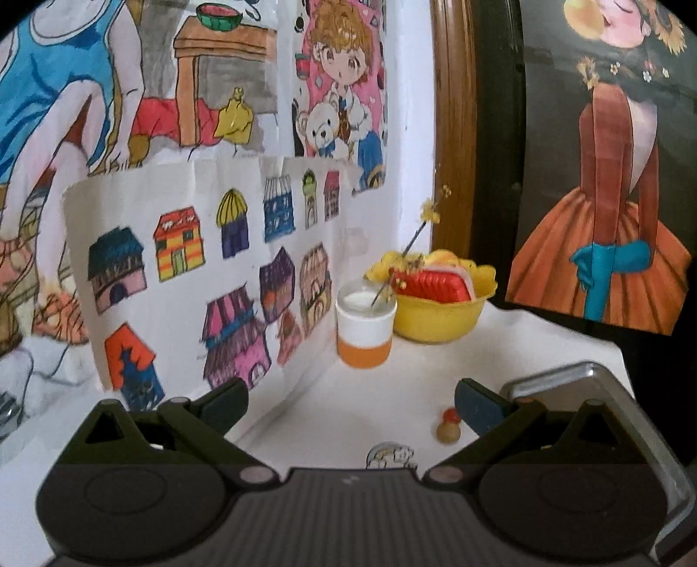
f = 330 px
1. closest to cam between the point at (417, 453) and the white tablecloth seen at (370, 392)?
The point at (417, 453) is the nearer one.
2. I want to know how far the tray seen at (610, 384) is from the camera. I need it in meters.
I'd say 0.349 m.
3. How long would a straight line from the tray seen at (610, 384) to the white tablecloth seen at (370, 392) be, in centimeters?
Around 36.1 cm.
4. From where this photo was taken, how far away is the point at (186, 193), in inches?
The depth is 7.8 in.
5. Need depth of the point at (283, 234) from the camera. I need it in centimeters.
Roughly 30.5 cm from the viewpoint.
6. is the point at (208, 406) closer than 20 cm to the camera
Yes.
